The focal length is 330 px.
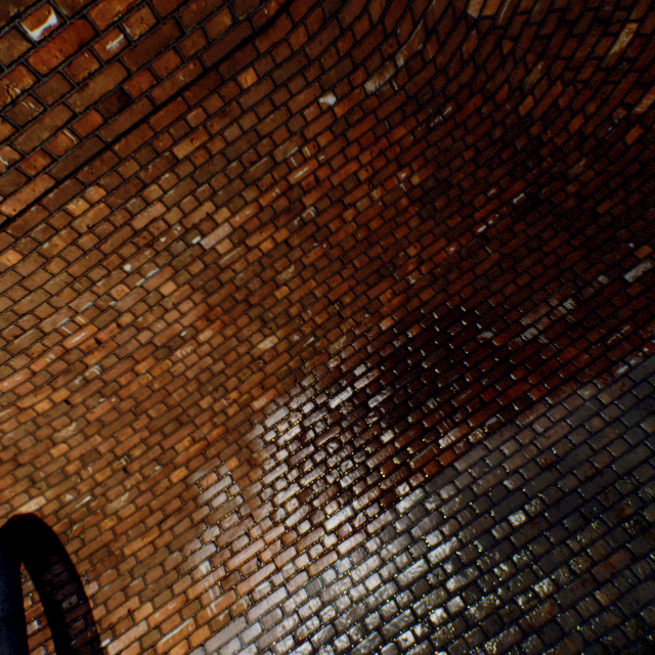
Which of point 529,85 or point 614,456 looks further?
point 529,85

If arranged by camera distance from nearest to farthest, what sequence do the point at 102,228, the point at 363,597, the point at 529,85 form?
the point at 102,228
the point at 363,597
the point at 529,85

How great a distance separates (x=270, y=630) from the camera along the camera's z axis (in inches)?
95.3

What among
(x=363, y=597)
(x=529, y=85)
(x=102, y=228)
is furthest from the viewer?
(x=529, y=85)

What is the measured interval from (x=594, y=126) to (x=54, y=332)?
4509 millimetres

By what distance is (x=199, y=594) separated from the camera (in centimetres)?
260

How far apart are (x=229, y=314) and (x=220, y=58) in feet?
5.48

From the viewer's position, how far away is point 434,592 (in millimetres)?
2254

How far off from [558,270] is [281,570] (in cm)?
326

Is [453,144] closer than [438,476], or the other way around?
[438,476]

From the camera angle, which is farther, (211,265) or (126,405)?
(126,405)

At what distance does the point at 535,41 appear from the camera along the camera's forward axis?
7.82 ft

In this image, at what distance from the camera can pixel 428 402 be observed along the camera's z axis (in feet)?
8.66

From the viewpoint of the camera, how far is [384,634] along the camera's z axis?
2.25 metres

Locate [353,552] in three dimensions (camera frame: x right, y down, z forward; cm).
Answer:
(20, 169, 246)

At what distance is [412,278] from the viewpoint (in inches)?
110

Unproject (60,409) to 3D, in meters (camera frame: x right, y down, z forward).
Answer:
(-2.16, 0.67, 2.65)

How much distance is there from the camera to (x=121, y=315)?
253 centimetres

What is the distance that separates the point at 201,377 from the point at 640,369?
3363mm

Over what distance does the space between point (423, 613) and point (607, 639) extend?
106 centimetres

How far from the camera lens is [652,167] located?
8.63 feet

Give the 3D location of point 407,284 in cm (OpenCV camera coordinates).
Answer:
(69, -37, 280)

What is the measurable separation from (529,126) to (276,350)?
280 cm
